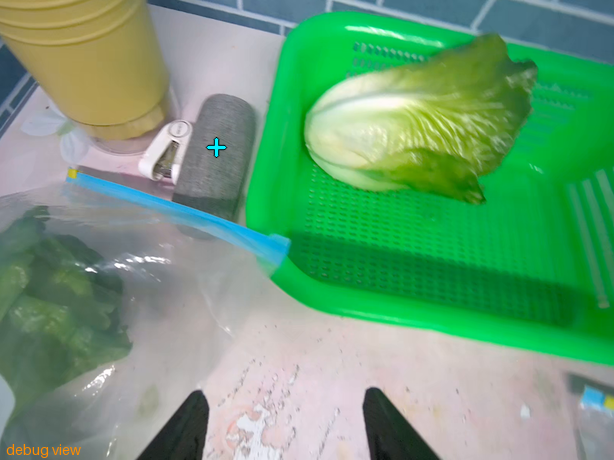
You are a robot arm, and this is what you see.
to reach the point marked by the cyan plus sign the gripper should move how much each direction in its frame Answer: left by 6.8 cm, then up by 5.5 cm, then forward by 20.7 cm
